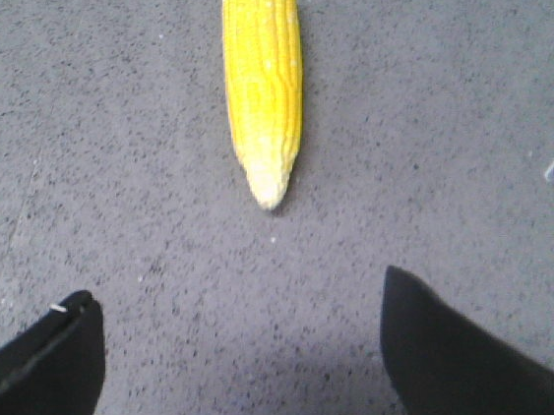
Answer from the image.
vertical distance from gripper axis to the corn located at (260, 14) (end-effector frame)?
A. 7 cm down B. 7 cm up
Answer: B. 7 cm up
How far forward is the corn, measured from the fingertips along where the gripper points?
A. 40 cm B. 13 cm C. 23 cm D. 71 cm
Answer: C. 23 cm
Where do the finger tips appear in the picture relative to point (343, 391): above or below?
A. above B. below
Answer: A. above
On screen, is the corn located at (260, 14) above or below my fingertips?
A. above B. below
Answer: A. above
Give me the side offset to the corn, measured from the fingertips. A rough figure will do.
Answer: 1 cm right
